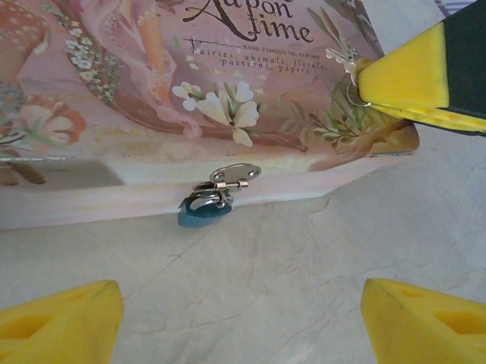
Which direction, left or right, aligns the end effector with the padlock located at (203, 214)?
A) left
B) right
A
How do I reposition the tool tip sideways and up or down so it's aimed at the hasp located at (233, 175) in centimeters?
Left: 0.3 centimeters, then up: 2.0 centimeters.
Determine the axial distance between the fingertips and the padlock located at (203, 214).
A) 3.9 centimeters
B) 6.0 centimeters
B
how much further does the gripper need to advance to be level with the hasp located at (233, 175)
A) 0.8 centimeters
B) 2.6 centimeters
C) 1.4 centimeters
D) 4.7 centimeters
D
